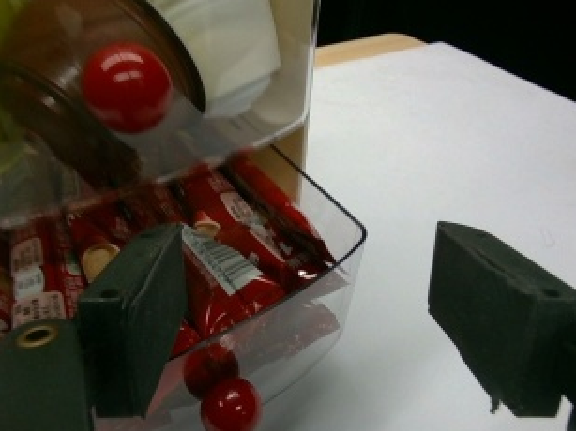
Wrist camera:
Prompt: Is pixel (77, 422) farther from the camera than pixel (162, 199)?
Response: Nope.

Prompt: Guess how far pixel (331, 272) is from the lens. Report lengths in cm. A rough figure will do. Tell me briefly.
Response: 12 cm from the camera.

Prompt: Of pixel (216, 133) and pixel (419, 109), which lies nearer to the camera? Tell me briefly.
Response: Closer: pixel (216, 133)

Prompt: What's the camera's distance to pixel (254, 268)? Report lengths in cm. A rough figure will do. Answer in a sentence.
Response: Its depth is about 14 cm.

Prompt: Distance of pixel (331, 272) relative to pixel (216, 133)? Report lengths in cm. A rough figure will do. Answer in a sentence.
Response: That's roughly 5 cm.

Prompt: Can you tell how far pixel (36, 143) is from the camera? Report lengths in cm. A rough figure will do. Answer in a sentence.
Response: It's 10 cm away.

